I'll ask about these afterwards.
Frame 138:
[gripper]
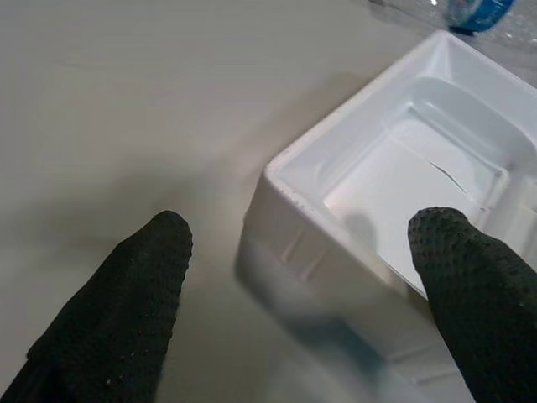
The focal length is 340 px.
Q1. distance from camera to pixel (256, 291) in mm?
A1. 122 millimetres

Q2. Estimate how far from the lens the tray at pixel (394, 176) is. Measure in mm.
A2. 172 millimetres

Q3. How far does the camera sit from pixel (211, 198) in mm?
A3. 137 millimetres

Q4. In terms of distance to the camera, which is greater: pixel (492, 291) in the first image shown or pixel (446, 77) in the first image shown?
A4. pixel (446, 77) in the first image shown

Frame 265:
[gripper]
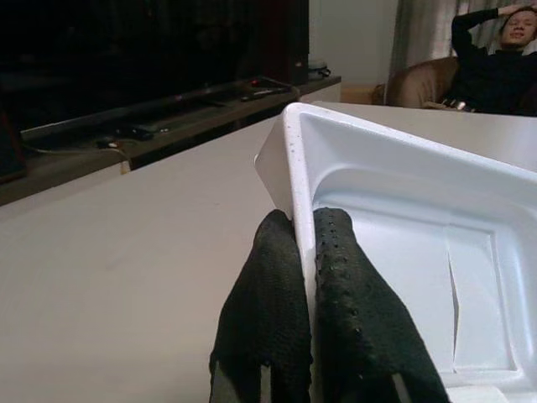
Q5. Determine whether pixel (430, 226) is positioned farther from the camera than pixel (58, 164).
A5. no

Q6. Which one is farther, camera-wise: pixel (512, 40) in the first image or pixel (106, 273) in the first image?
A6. pixel (512, 40) in the first image

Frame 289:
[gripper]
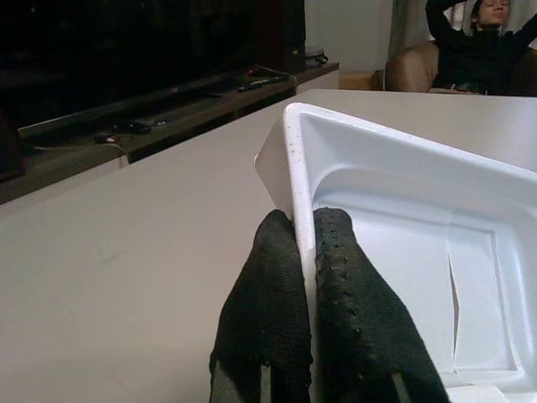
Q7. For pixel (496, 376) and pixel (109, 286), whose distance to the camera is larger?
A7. pixel (109, 286)

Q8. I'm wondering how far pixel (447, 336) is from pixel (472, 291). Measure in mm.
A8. 26 millimetres

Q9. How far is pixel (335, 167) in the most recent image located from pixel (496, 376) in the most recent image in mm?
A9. 105 millimetres

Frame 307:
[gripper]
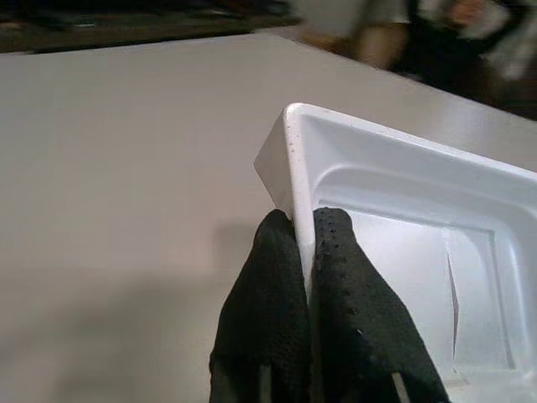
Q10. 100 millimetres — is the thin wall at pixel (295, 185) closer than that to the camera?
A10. yes

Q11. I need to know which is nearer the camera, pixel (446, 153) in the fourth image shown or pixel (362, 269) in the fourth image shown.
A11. pixel (362, 269) in the fourth image shown

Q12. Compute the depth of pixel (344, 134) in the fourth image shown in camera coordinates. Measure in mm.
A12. 106 millimetres

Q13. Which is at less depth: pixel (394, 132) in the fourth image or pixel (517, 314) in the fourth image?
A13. pixel (394, 132) in the fourth image

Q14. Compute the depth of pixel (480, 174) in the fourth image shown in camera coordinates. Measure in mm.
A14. 126 millimetres

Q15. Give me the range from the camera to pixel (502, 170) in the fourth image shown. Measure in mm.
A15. 126 millimetres

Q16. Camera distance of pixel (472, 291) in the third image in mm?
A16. 146 millimetres

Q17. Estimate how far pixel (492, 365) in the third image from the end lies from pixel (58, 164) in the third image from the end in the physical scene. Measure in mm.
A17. 978 millimetres

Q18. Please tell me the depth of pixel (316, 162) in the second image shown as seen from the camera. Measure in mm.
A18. 107 millimetres

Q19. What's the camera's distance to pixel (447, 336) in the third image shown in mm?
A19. 133 millimetres

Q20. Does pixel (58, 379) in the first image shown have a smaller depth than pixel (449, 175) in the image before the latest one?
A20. yes

